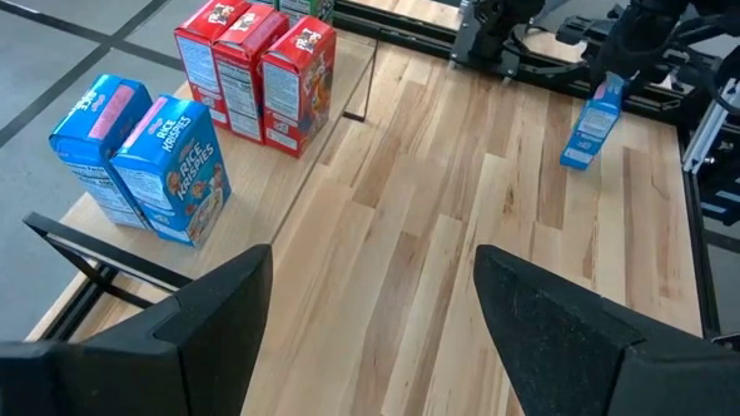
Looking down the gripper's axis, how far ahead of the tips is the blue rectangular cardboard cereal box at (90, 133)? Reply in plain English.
Counting only the direction the gripper points, the blue rectangular cardboard cereal box at (90, 133) is ahead of the jaw tips by 7.6 in.
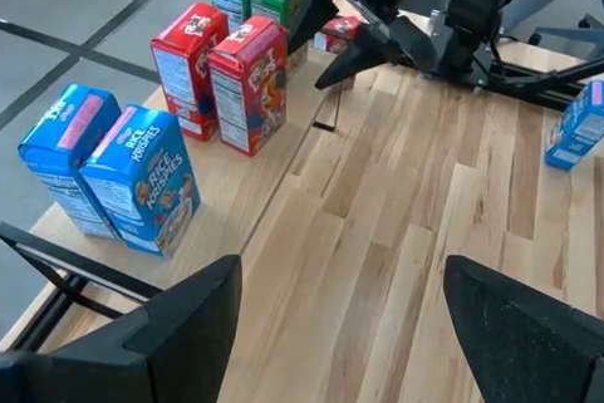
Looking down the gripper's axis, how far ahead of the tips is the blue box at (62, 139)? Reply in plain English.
Counting only the direction the gripper points, the blue box at (62, 139) is ahead of the jaw tips by 7.7 in.
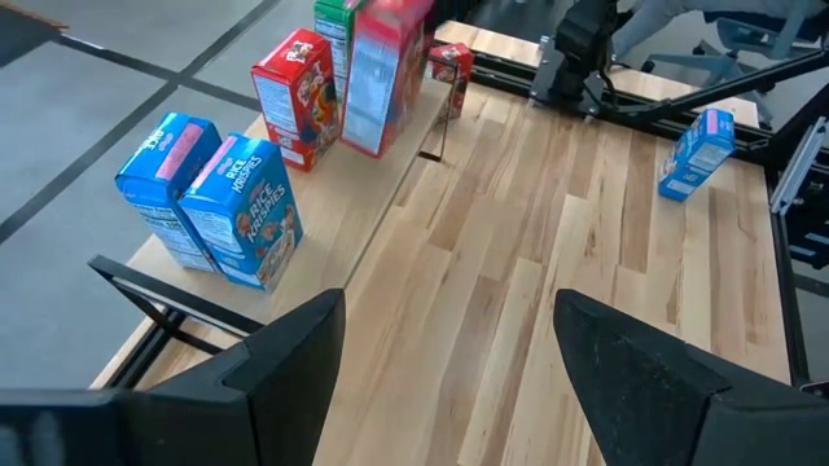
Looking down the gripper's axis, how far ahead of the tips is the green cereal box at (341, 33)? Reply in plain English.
Counting only the direction the gripper points, the green cereal box at (341, 33) is ahead of the jaw tips by 15.6 in.
